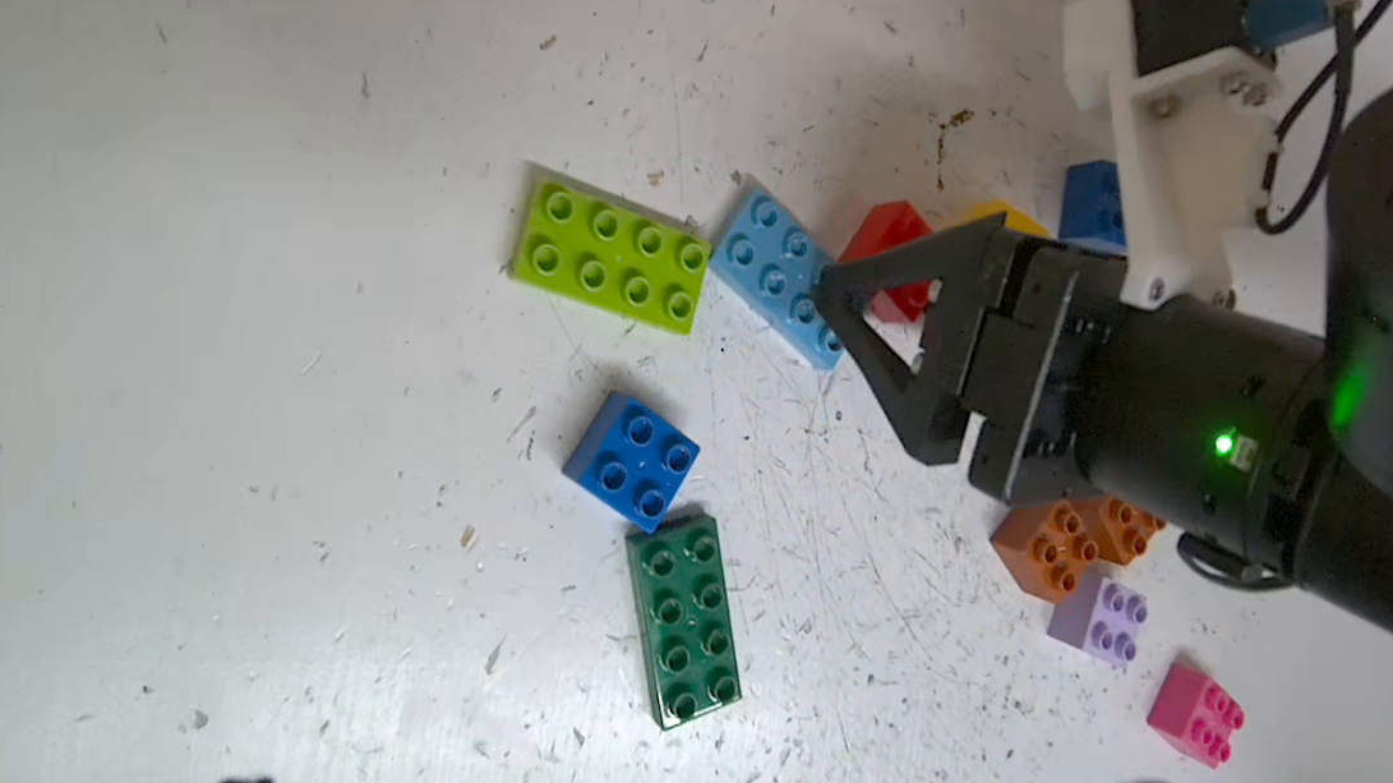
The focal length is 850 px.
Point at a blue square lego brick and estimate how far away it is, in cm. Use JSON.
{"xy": [627, 460], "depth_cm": 27.6}
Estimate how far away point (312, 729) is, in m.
0.25
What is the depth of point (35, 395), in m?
0.22
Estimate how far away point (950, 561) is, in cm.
35.8
